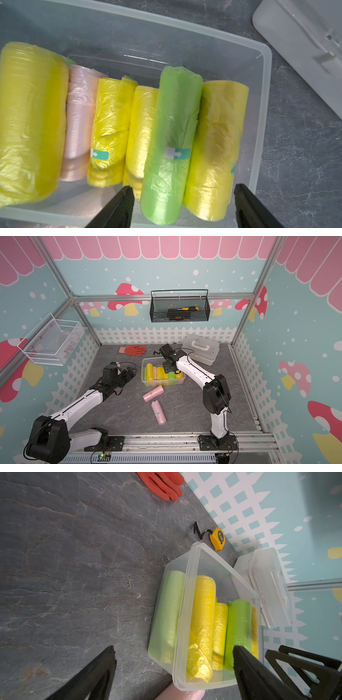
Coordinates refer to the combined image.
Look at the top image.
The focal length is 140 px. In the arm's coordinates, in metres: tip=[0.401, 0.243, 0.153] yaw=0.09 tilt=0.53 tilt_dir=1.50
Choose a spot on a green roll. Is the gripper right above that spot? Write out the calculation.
Green roll: at (171, 142)
Going straight down, the gripper lands at: (179, 174)
Gap right in the image ≈ -0.007 m
Gap up in the image ≈ 0.029 m
Image right, in the arm's axes = (cos(yaw), sin(yaw)) = (cos(0.09), sin(0.09)) = (0.996, 0.090)
Image up, in the arm's axes = (-sin(yaw), cos(yaw)) = (-0.090, 0.996)
Move = gap right · image right + gap up · image up = -0.007 · (0.996, 0.090) + 0.029 · (-0.090, 0.996) = (-0.010, 0.028) m
Goal = tip + move = (0.401, 0.243) + (-0.010, 0.028) = (0.391, 0.271) m
Distance to move = √((-0.010)² + 0.028²) = 0.030 m
Lined up (within 0.02 m)? 0.030 ≥ 0.02, so no
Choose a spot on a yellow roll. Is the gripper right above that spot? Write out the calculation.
Yellow roll: at (218, 146)
Going straight down, the gripper lands at: (179, 174)
Gap right in the image ≈ 0.039 m
Gap up in the image ≈ 0.025 m
Image right, in the arm's axes = (cos(yaw), sin(yaw)) = (cos(0.09), sin(0.09)) = (0.996, 0.090)
Image up, in the arm's axes = (-sin(yaw), cos(yaw)) = (-0.090, 0.996)
Move = gap right · image right + gap up · image up = 0.039 · (0.996, 0.090) + 0.025 · (-0.090, 0.996) = (0.037, 0.028) m
Goal = tip + move = (0.401, 0.243) + (0.037, 0.028) = (0.438, 0.271) m
Distance to move = √(0.037² + 0.028²) = 0.046 m
Lined up (within 0.02 m)? 0.046 ≥ 0.02, so no
